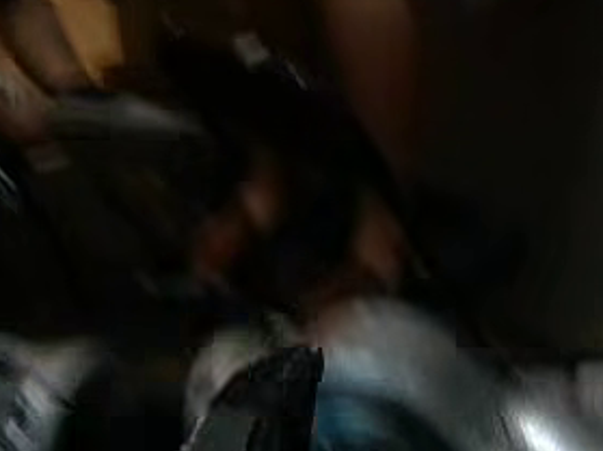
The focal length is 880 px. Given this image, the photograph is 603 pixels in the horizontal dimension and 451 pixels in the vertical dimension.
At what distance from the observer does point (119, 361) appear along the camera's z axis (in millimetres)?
295

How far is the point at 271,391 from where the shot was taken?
9.7cm

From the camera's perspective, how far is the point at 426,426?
177 millimetres

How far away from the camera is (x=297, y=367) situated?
10.6cm

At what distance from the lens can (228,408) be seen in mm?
94

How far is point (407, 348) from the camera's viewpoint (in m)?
0.19

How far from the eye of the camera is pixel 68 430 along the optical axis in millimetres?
265
